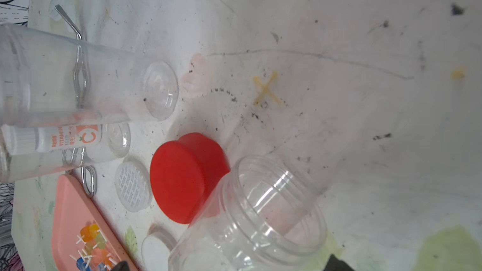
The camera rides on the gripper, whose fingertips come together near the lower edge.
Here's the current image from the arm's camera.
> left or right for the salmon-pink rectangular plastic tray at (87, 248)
left
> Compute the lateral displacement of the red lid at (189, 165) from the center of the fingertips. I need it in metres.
0.033 to the left
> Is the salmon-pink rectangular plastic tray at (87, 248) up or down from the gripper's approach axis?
down
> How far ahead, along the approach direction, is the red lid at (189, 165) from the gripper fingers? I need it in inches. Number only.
2.9
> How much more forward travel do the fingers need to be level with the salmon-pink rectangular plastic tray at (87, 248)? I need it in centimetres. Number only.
17.3
